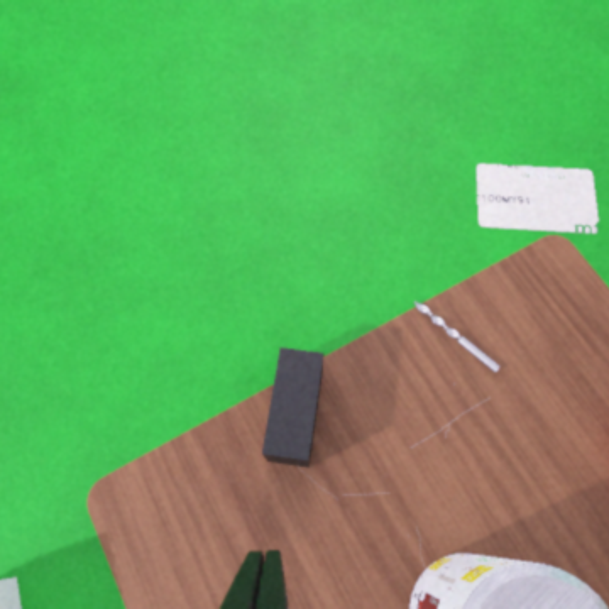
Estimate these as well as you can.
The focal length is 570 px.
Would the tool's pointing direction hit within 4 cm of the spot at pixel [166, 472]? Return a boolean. False
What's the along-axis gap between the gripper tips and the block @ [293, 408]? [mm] About 189 mm.
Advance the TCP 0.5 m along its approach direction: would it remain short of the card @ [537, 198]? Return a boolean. False
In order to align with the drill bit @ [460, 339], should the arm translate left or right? Pretty sure it's right.
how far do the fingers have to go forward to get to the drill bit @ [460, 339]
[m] About 0.239 m, forward only.
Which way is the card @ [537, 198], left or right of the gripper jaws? Right!
